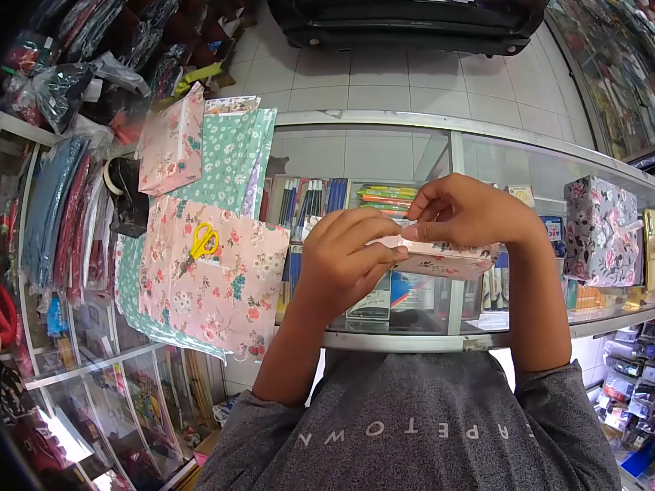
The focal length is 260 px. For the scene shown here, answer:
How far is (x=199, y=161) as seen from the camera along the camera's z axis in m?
0.42

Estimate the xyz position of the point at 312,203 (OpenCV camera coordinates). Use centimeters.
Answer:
(-3.7, -9.9, 62.0)

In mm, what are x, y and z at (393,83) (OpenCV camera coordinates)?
(396, -1062, 1446)

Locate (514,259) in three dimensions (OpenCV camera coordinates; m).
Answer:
(0.203, 0.016, 0.236)

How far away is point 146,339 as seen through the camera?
0.97 meters

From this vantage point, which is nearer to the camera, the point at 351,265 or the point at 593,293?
the point at 351,265

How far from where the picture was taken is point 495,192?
8.53 inches

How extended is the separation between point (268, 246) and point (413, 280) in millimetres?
323

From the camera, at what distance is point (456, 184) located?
245 millimetres

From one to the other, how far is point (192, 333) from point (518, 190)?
777mm

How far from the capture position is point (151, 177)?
383 millimetres

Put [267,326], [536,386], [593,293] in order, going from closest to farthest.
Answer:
[536,386] < [267,326] < [593,293]

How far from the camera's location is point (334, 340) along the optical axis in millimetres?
374

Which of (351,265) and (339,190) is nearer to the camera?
(351,265)

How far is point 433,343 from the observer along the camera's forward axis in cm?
34.7

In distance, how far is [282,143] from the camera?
1.53 meters

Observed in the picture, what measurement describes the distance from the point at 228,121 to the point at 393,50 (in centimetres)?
165.6

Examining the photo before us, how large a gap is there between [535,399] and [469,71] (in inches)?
77.05

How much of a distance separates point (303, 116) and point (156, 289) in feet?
1.37

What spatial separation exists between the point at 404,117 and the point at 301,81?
153.1 centimetres

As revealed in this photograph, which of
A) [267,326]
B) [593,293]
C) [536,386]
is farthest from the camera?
[593,293]

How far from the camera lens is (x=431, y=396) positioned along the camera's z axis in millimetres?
238
